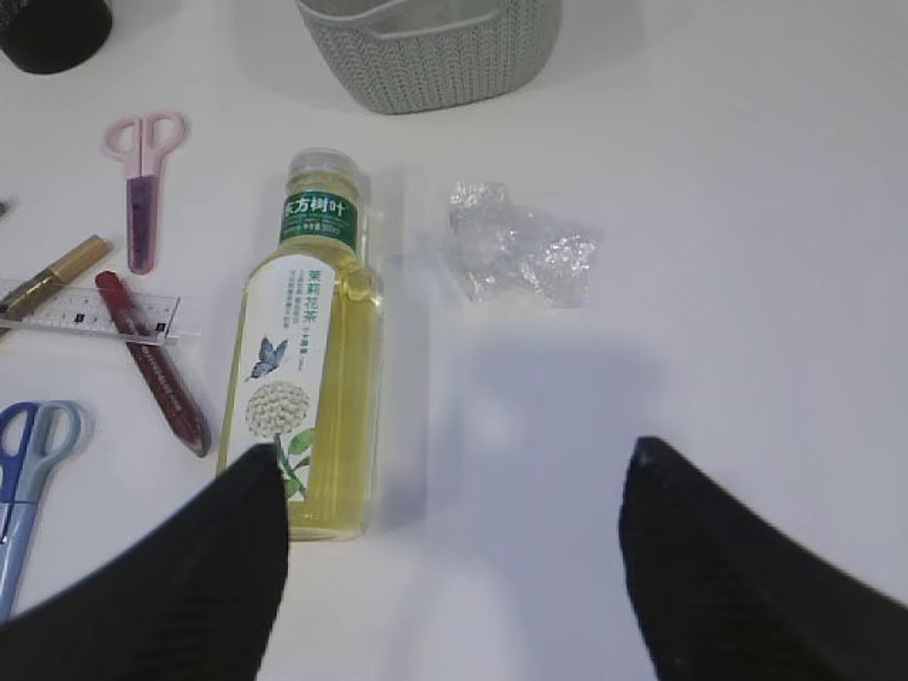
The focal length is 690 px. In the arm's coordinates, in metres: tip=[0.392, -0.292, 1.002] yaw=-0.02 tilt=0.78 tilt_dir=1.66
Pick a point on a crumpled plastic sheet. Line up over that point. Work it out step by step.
Crumpled plastic sheet: pixel (518, 253)
Going straight down, the gripper lands at: (495, 526)
Offset right in the image: about 0.018 m
Offset up in the image: about 0.141 m
Image right, in the arm's axes = (cos(yaw), sin(yaw)) = (cos(-0.02), sin(-0.02)) = (1.000, -0.020)
Image up, in the arm's axes = (-sin(yaw), cos(yaw)) = (0.020, 1.000)
Move = offset right * image right + offset up * image up = 0.018 * (1.000, -0.020) + 0.141 * (0.020, 1.000) = (0.021, 0.141) m
Goal = tip + move = (0.392, -0.292) + (0.021, 0.141) = (0.413, -0.151) m
Distance to move = sqrt(0.021^2 + 0.141^2) = 0.143 m
Already lined up (within 0.02 m)? 0.143 >= 0.02, so no
